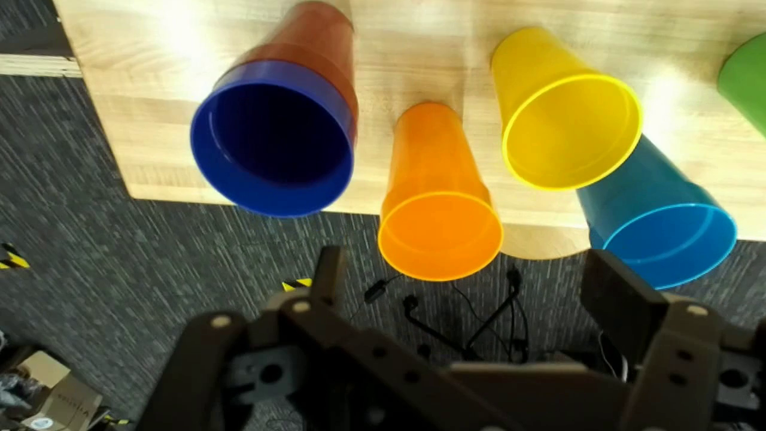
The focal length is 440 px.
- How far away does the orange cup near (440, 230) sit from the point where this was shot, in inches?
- 14.3 in
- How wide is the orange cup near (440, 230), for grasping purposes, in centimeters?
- 7.5 cm
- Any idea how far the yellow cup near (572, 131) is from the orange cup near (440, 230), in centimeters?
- 12.6 cm
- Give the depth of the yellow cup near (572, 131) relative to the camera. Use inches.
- 13.1 in
